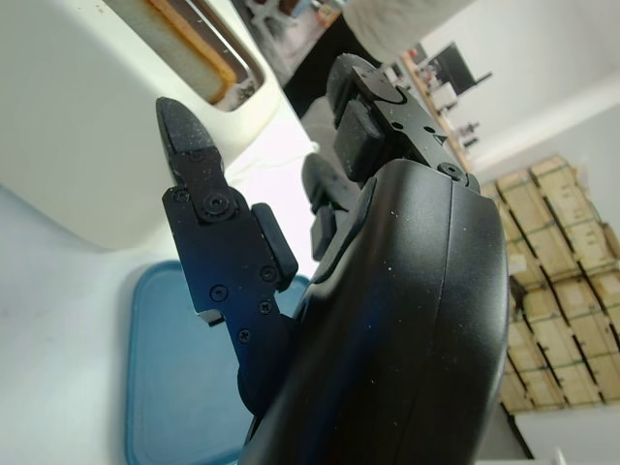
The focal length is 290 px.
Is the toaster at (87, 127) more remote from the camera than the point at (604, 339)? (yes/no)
No

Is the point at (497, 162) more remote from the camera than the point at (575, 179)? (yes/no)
Yes

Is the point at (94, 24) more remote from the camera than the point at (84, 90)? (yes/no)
No

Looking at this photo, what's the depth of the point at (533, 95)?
The camera is 2.67 m from the point at (533, 95).

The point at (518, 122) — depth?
Maybe 2.81 m.

